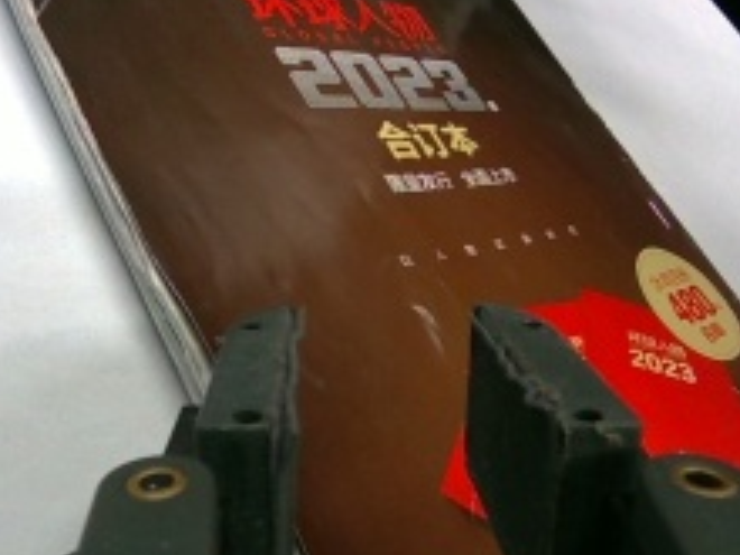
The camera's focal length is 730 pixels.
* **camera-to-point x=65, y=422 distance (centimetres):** 11.5
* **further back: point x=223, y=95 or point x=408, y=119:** point x=408, y=119
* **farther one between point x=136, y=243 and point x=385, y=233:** point x=385, y=233
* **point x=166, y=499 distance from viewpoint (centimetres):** 6.4
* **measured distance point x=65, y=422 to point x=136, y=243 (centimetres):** 3.7
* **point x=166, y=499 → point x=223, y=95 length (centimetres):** 13.2
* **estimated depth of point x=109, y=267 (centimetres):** 13.7
